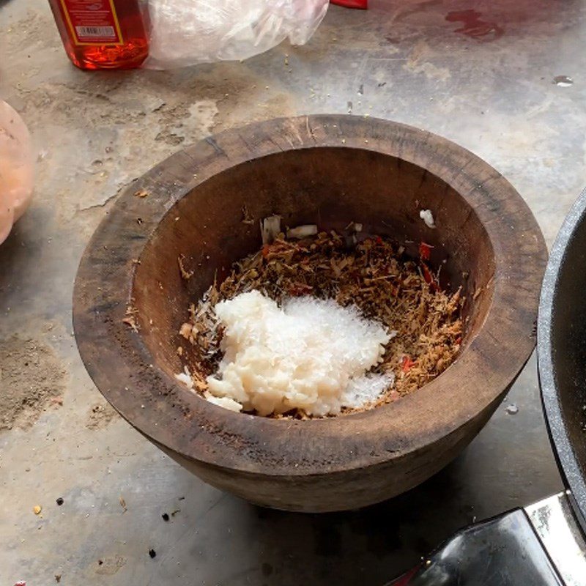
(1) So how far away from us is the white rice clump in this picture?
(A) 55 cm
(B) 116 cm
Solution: (A)
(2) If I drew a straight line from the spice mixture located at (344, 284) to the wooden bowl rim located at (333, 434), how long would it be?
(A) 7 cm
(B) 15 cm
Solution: (B)
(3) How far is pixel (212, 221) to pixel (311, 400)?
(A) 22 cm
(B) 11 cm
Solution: (B)
